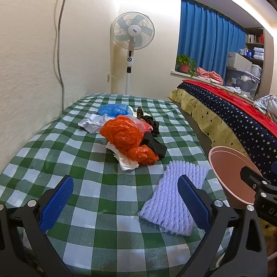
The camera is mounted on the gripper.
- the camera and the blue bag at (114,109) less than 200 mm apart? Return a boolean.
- false
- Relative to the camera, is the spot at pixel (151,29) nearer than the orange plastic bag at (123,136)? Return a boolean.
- false
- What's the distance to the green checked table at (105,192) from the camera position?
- 194 mm
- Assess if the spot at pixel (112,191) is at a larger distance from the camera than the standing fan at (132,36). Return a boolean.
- false
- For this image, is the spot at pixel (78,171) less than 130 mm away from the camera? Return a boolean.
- false
